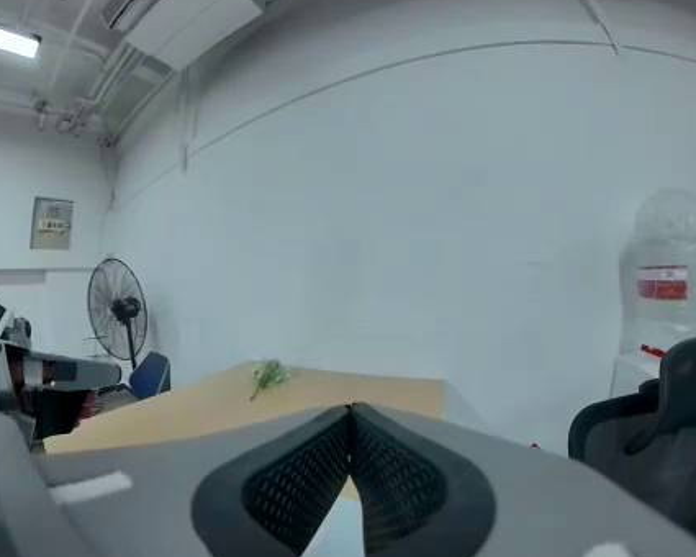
1. How far does the camera sit from the point at (431, 258) (centimetres)? Format: JSON
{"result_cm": 76.5}
2. Is the gap between the camera and the point at (351, 344) smaller than 200 centimeters? Format: JSON
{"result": true}
3. Which of the point at (249, 69) and the point at (559, 122) is at the greater distance from the camera? Format: JSON
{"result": "point at (249, 69)"}
4. farther from camera: the point at (382, 192) than the point at (195, 298)? Format: JSON
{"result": false}
5. Let me know the depth of the point at (302, 77). Give it in centimetres. Format: JSON
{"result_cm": 91.0}
6. I'd like to know the distance between the point at (431, 258) and the point at (302, 77). Give it in centimetres. Format: JSON
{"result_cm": 94.4}
7. How far from the point at (195, 298) is the point at (382, 192) (centimetres)? Format: JSON
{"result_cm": 105.0}
